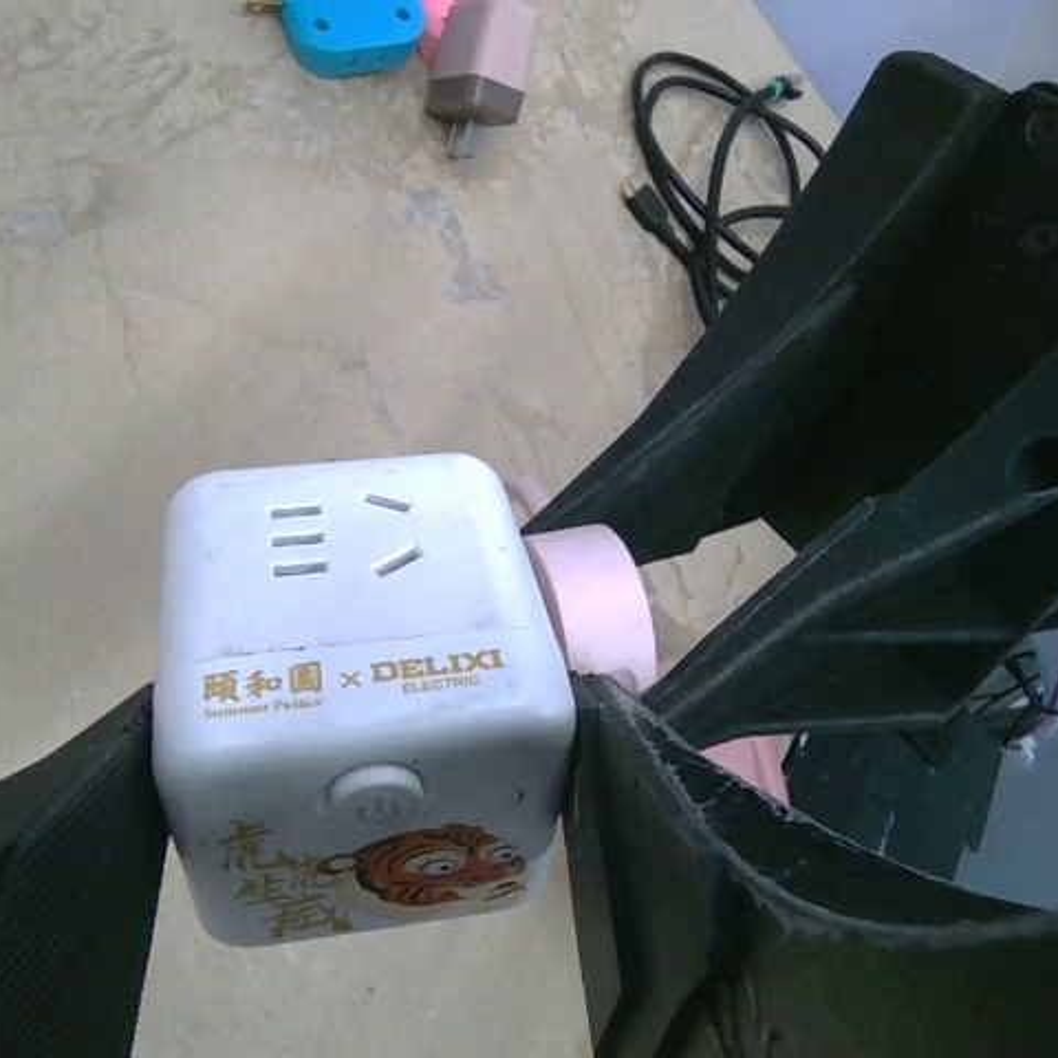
To make the white cube socket as far from the camera as the pink USB plug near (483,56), which way would the white cube socket need to move, away from the camera or toward the camera?
A. toward the camera B. away from the camera
=> B. away from the camera
Which would a lidar pulse from the camera bounce back from later: the pink USB plug or the white cube socket?
A. the white cube socket B. the pink USB plug
=> B. the pink USB plug
Turning the photo upside down by spinning it 180 degrees, on which side would the white cube socket appear, right or left?
A. right B. left
=> A. right
